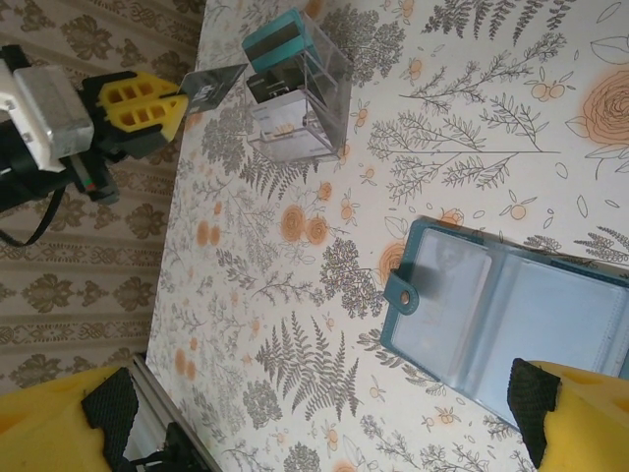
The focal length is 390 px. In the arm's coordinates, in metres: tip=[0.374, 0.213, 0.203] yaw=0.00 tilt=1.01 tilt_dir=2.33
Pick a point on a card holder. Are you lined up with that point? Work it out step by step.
Card holder: at (512, 315)
Where the gripper would land if lowered straight down: (560, 343)
Gap right in the image ~ -0.024 m
Gap up in the image ~ 0.016 m
Image right, in the arm's axes = (cos(yaw), sin(yaw)) = (cos(0.00), sin(0.00)) = (1.000, 0.000)
Image up, in the arm's axes = (-sin(yaw), cos(yaw)) = (0.000, 1.000)
Move = gap right * image right + gap up * image up = -0.024 * (1.000, 0.000) + 0.016 * (0.000, 1.000) = (-0.024, 0.016) m
Goal = tip + move = (0.374, 0.213) + (-0.024, 0.016) = (0.350, 0.229) m
Length of the move = sqrt((-0.024)**2 + 0.016**2) = 0.029 m
Lined up (within 0.02 m)? 0.029 >= 0.02, so no
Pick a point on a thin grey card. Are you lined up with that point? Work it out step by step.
Thin grey card: at (210, 88)
Where the gripper would land if lowered straight down: (560, 343)
Gap right in the image ~ -0.192 m
Gap up in the image ~ 0.205 m
Image right, in the arm's axes = (cos(yaw), sin(yaw)) = (cos(0.00), sin(0.00)) = (1.000, 0.000)
Image up, in the arm's axes = (-sin(yaw), cos(yaw)) = (0.000, 1.000)
Move = gap right * image right + gap up * image up = -0.192 * (1.000, 0.000) + 0.205 * (0.000, 1.000) = (-0.192, 0.205) m
Goal = tip + move = (0.374, 0.213) + (-0.192, 0.205) = (0.182, 0.418) m
Length of the move = sqrt((-0.192)**2 + 0.205**2) = 0.281 m
Lined up (within 0.02 m)? 0.281 >= 0.02, so no
